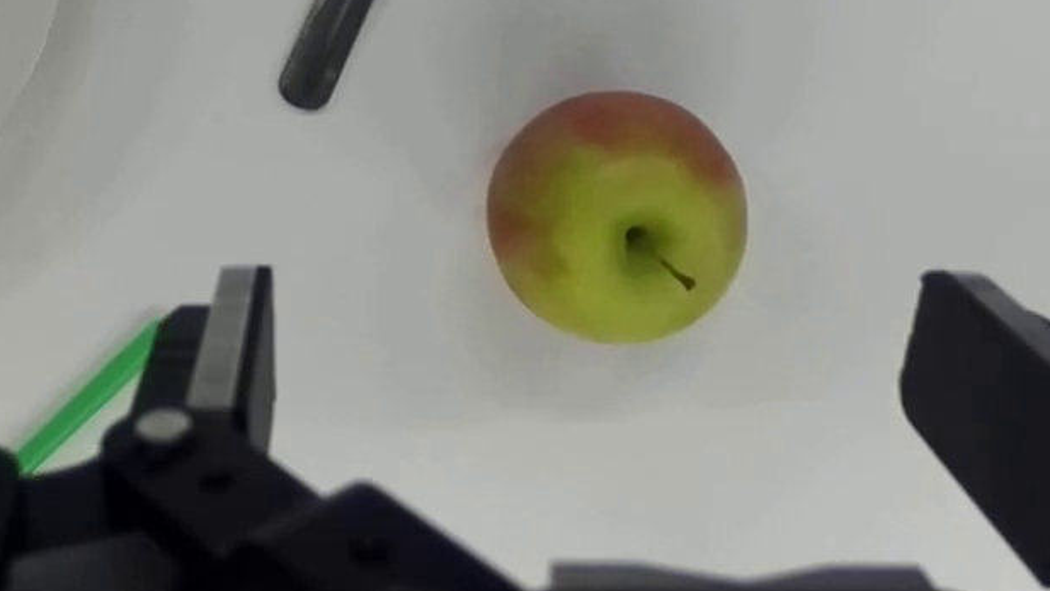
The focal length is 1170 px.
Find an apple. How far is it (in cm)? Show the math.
Pixel: (618, 215)
Edge pixels: (487, 216), (746, 216)
Size in the image = 746 - 487 = 259 px
Physical size ~ 6.5 cm
Depth = focal length * physical size / size in the image = 1170 * 6.5 / 259 = 29.4 cm
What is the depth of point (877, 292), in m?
0.368
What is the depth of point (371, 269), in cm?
35.5
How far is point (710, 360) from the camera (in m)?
0.370
